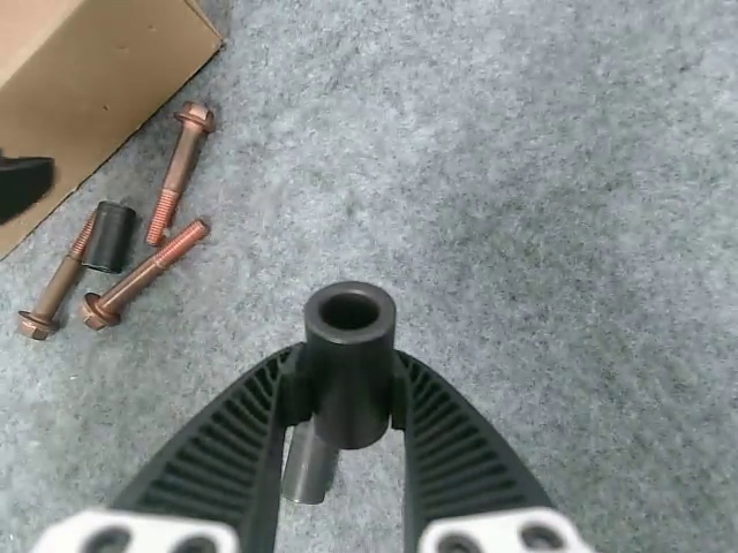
(1) What's nearer the camera in this picture, point (539,264) or the held sleeve at (348,334)? Answer in a sentence.
Solution: The held sleeve at (348,334) is the nearer one.
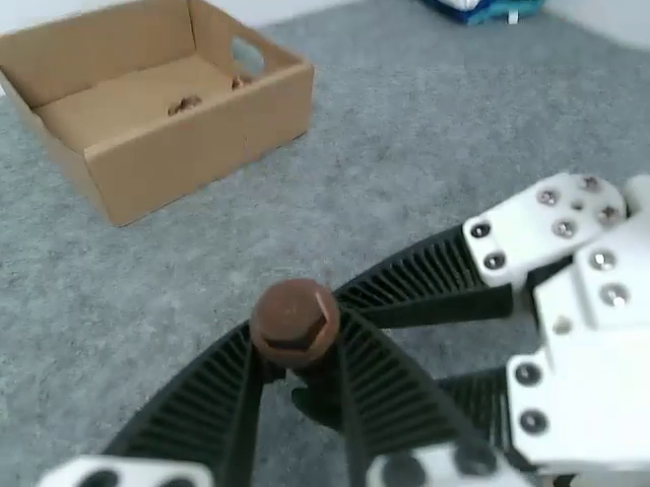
(2) What's nearer the camera in this picture, point (39,159) or the bolt at (294,317)? Answer in a sentence.
Solution: The bolt at (294,317) is the nearer one.
